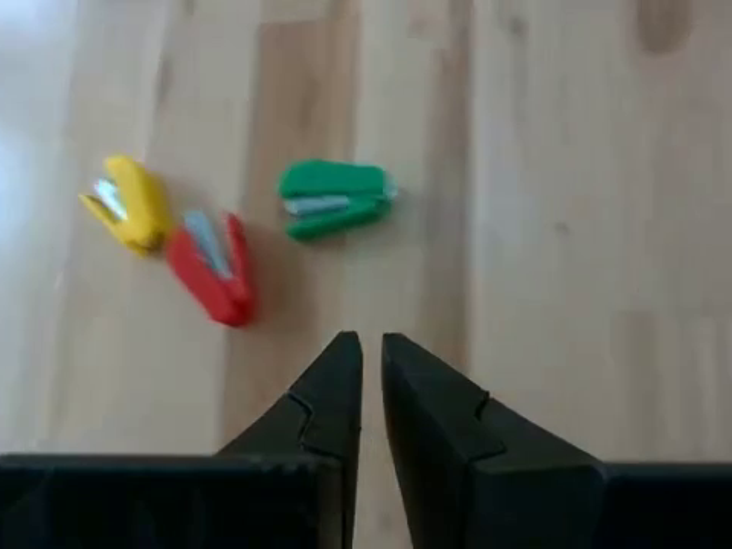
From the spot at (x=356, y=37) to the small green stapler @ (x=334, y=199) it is 75 mm.
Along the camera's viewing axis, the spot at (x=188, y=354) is 181 mm out.
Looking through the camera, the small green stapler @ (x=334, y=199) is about 172 mm away.
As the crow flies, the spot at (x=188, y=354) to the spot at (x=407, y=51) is 145 mm.
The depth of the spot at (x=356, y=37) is 200 mm.
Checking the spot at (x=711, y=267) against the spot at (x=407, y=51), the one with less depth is the spot at (x=711, y=267).
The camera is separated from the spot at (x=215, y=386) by 177 mm.
